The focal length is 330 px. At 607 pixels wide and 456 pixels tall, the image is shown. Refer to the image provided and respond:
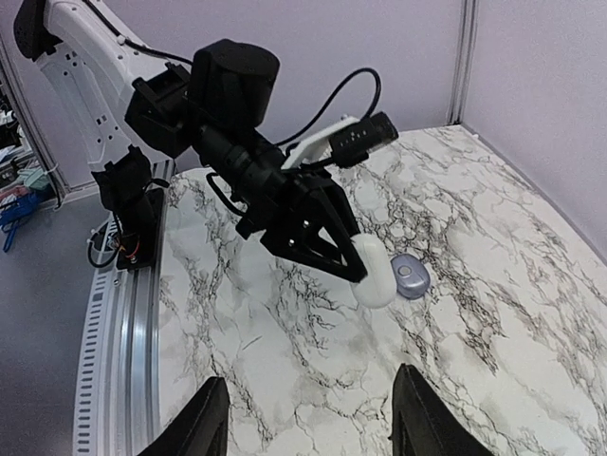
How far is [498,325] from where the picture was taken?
350 mm

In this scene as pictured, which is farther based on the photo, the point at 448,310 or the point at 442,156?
the point at 442,156

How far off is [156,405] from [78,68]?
16.90 inches

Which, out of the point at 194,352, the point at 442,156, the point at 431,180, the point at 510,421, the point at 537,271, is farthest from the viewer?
the point at 442,156

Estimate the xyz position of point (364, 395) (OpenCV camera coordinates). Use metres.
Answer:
(0.074, 0.182, 0.313)

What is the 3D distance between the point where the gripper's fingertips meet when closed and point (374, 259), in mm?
183

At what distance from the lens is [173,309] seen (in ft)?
1.352

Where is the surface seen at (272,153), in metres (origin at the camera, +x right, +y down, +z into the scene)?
(-0.020, -0.063, 0.281)

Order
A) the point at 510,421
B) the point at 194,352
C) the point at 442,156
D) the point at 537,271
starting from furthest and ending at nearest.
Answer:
the point at 442,156, the point at 537,271, the point at 194,352, the point at 510,421

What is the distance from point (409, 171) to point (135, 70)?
0.499 meters

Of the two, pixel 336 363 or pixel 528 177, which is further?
pixel 528 177

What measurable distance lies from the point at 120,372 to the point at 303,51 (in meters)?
0.654

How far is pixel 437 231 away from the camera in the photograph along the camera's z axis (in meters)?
0.478

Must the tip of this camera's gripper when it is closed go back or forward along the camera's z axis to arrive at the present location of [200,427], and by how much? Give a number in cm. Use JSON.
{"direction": "back", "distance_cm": 2.7}

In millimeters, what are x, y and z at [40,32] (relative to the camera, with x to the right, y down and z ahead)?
(-308, -232, 261)

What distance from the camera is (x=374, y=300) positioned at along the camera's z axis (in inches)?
10.50

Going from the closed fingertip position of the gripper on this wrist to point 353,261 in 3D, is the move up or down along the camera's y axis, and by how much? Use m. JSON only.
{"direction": "up", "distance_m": 0.023}

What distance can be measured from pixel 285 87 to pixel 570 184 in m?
0.619

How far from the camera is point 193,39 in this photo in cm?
54.2

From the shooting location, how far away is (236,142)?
0.284 m

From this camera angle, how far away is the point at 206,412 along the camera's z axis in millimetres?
71

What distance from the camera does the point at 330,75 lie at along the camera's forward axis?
2.170 feet

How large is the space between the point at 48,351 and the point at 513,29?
3.382 ft

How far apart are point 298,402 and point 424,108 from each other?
0.747 m

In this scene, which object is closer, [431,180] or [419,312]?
[419,312]

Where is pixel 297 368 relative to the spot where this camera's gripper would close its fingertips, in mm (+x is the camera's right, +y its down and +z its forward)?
(1, 108, 250)

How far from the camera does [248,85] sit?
0.779ft
